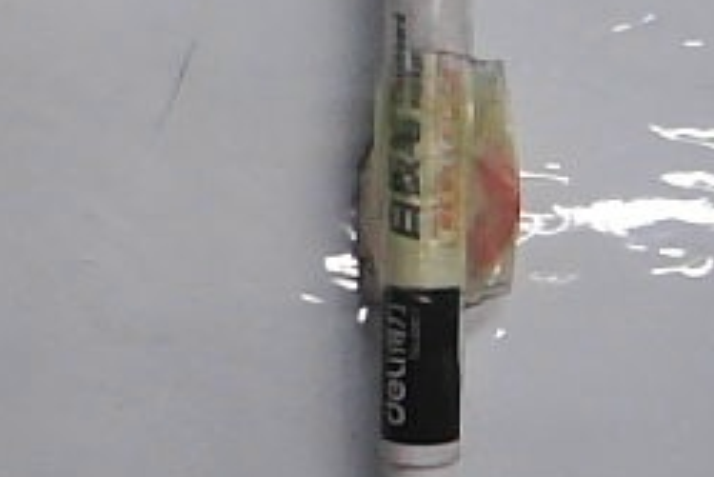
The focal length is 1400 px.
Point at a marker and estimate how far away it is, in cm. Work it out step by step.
Location: (424, 89)
Edge pixels: (372, 175), (463, 178)
Span in the image = √((463 − 372)² + (178 − 175)²) = 91 px
True span ≈ 1.6 cm
Depth = focal length × true span / span in the image = 1400 × 1.6 / 91 = 24.6 cm
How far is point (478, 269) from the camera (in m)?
0.25
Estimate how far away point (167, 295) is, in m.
0.26
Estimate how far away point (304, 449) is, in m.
0.27
